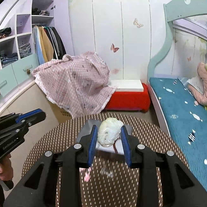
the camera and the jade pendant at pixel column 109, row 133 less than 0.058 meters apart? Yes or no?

no

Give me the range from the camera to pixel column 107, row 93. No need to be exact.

~1.26 meters

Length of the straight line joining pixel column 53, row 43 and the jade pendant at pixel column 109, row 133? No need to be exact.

~1.35 meters

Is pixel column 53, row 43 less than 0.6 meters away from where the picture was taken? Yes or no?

no

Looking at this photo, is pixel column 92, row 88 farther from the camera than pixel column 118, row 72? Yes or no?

no

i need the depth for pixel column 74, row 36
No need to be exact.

~1.18 meters

